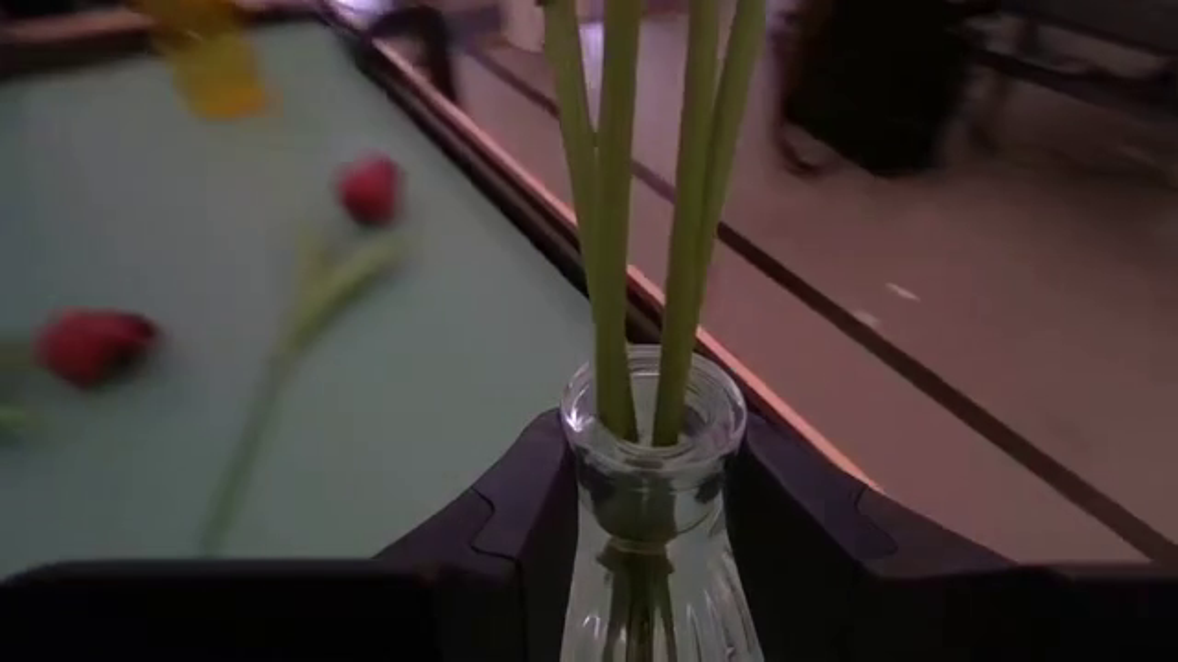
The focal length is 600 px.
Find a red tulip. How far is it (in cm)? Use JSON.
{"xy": [96, 341], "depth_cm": 27.6}
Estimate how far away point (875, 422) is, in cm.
138.5
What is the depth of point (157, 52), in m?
0.601
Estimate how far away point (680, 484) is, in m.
0.092
